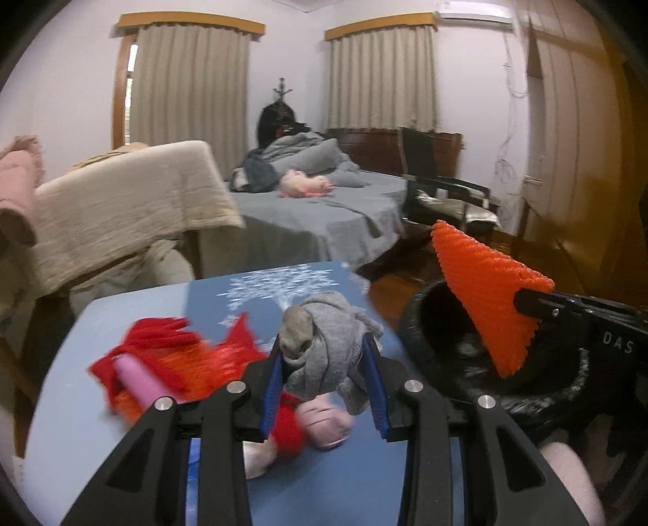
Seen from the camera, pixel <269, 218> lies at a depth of 107.5cm.
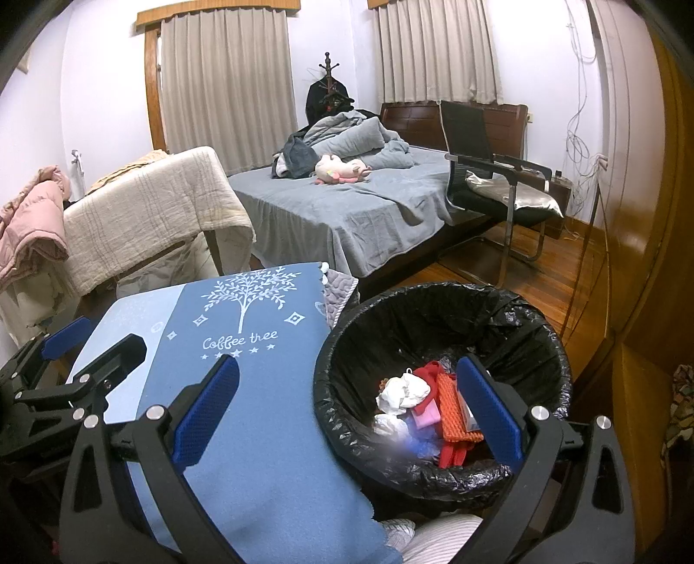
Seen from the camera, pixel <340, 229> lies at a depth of 93.6cm.
